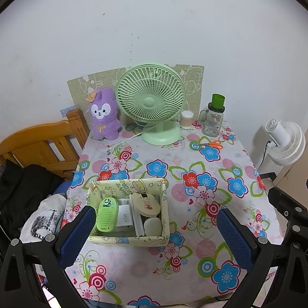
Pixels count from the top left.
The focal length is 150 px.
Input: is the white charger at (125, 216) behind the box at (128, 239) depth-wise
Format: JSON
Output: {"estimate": true}
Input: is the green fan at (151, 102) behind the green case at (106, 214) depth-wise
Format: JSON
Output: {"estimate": true}
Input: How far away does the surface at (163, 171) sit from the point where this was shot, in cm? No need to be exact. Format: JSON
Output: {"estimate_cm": 49}
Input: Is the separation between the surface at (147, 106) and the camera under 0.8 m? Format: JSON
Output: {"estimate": true}
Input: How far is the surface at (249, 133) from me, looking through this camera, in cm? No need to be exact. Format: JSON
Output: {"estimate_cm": 79}
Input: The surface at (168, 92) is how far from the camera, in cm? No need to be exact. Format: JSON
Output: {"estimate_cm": 39}
